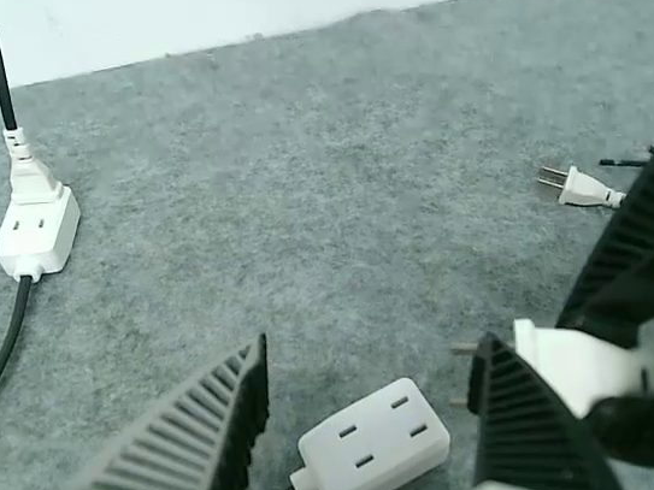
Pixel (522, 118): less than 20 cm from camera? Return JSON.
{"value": false}
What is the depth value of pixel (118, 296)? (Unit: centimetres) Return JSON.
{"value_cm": 22.5}
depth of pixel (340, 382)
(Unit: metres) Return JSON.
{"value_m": 0.207}
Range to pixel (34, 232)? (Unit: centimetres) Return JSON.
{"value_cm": 22.9}
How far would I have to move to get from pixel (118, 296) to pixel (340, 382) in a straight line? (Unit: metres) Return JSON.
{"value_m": 0.098}
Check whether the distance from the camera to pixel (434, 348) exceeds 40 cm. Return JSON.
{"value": false}
